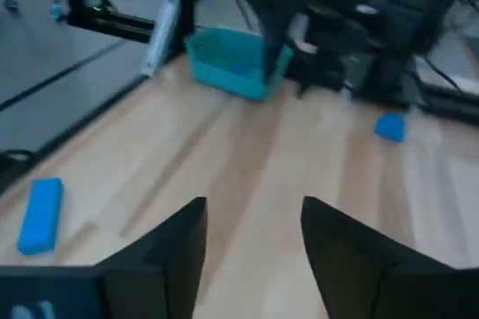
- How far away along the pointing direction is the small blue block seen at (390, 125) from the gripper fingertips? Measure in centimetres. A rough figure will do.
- 29 cm
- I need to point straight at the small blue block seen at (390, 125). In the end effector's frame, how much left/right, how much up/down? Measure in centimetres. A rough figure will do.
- 21 cm right; 4 cm down
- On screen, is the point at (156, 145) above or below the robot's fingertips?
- above
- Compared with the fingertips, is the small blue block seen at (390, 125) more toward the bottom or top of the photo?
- top
